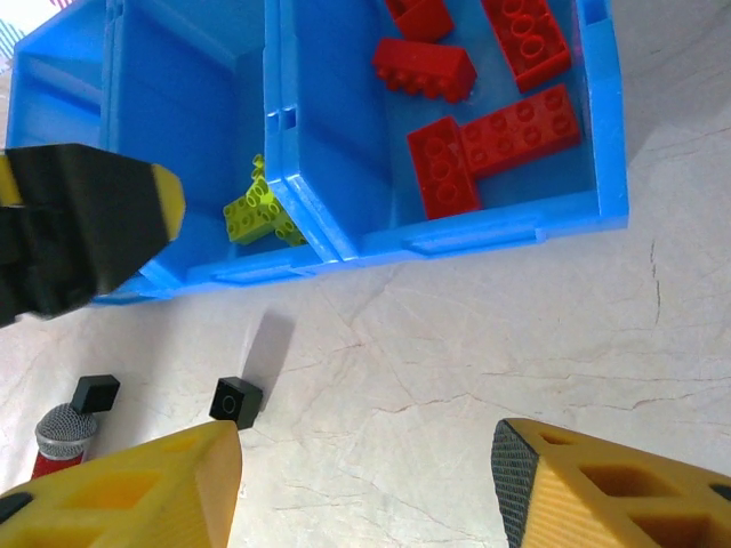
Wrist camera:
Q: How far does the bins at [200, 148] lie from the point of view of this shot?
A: 36.9 centimeters
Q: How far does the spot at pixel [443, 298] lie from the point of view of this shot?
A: 29.7 centimeters
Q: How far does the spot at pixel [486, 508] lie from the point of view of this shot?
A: 26.8 centimeters
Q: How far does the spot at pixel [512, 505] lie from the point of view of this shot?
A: 8.4 centimeters
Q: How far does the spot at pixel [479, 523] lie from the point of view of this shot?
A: 26.9 centimeters
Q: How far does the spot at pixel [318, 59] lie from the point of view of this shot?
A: 25.4 centimeters
